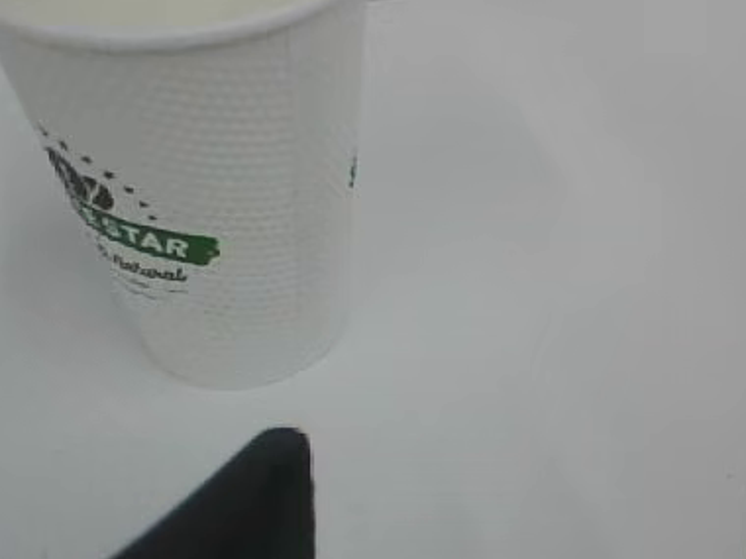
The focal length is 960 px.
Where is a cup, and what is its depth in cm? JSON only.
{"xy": [187, 120], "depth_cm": 19.3}
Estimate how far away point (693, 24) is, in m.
0.435
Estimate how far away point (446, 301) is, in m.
0.296
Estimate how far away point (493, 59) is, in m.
0.404
